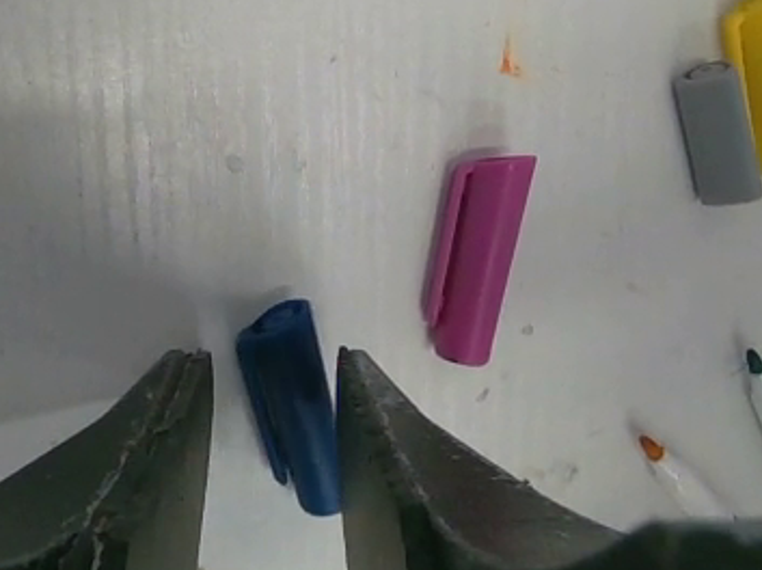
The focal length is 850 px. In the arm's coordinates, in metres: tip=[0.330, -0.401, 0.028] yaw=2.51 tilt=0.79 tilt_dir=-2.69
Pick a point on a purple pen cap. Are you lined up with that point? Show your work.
Purple pen cap: at (486, 201)
Spot straight below the gripper: (269, 368)
Offset right in the image ≈ 0.044 m
Offset up in the image ≈ 0.027 m
Image right, in the arm's axes = (cos(yaw), sin(yaw)) = (cos(2.51), sin(2.51)) = (-0.807, 0.590)
Image up, in the arm's axes = (-sin(yaw), cos(yaw)) = (-0.590, -0.807)
Move = offset right × image right + offset up × image up = 0.044 × (-0.807, 0.590) + 0.027 × (-0.590, -0.807) = (-0.051, 0.004) m
Goal = tip + move = (0.330, -0.401) + (-0.051, 0.004) = (0.279, -0.397) m
Length of the move = √((-0.051)² + 0.004²) = 0.051 m
Lined up (within 0.02 m)? 0.051 ≥ 0.02, so no
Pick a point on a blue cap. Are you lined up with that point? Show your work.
Blue cap: at (279, 348)
Spot straight below the gripper: (269, 368)
Offset right in the image ≈ 0.001 m
Offset up in the image ≈ 0.003 m
Image right, in the arm's axes = (cos(yaw), sin(yaw)) = (cos(2.51), sin(2.51)) = (-0.807, 0.590)
Image up, in the arm's axes = (-sin(yaw), cos(yaw)) = (-0.590, -0.807)
Move = offset right × image right + offset up × image up = 0.001 × (-0.807, 0.590) + 0.003 × (-0.590, -0.807) = (-0.003, -0.002) m
Goal = tip + move = (0.330, -0.401) + (-0.003, -0.002) = (0.327, -0.403) m
Length of the move = √((-0.003)² + (-0.002)²) = 0.004 m
Lined up (within 0.02 m)? 0.004 < 0.02, so yes
